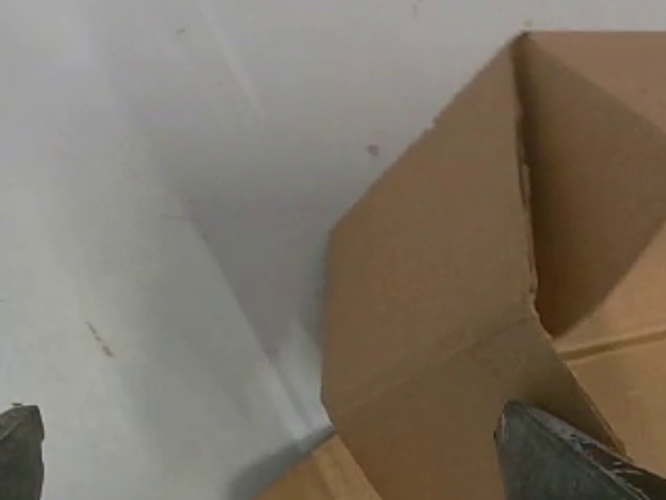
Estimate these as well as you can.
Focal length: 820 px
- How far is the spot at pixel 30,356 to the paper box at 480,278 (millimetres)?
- 103 millimetres
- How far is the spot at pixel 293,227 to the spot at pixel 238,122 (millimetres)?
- 33 millimetres
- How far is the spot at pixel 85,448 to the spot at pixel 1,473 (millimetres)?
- 64 millimetres
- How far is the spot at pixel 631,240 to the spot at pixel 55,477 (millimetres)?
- 131 millimetres
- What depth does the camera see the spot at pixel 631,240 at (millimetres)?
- 145 millimetres
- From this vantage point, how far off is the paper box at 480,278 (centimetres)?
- 15.6 centimetres
